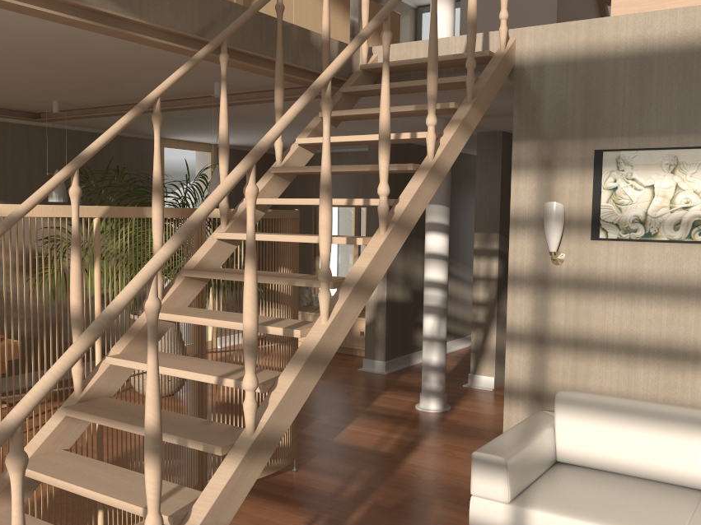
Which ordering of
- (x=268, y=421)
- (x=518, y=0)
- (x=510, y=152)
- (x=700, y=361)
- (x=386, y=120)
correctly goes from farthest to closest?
(x=518, y=0), (x=510, y=152), (x=700, y=361), (x=386, y=120), (x=268, y=421)

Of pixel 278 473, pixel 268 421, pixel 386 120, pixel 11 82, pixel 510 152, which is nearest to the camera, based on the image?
pixel 268 421

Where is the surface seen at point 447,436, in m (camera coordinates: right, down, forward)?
(0.72, 1.28, 5.34)

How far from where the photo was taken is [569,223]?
4055mm

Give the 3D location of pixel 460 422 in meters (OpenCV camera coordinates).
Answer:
(0.86, 1.26, 5.71)

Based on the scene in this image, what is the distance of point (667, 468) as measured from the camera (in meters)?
3.34

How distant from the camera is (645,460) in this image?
11.2 ft

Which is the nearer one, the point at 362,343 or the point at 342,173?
the point at 342,173

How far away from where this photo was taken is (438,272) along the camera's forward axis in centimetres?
597

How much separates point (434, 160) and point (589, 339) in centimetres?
142

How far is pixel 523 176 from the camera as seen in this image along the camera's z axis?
13.8 feet

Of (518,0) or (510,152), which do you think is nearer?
(510,152)

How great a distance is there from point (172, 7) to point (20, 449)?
2.36m

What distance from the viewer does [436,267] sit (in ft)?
19.6

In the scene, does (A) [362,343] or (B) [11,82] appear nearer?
(B) [11,82]

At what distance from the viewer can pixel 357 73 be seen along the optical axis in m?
4.57

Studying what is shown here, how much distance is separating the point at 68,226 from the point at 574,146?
4.95 m

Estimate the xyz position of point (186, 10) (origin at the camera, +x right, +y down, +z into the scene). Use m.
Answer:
(-0.78, -1.21, 3.54)

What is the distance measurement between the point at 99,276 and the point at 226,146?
35.1 inches

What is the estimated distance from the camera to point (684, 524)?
2901 millimetres

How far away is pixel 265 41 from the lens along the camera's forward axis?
4013 millimetres

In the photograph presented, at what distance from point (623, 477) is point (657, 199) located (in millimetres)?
1432

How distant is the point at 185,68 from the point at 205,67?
41.6 inches
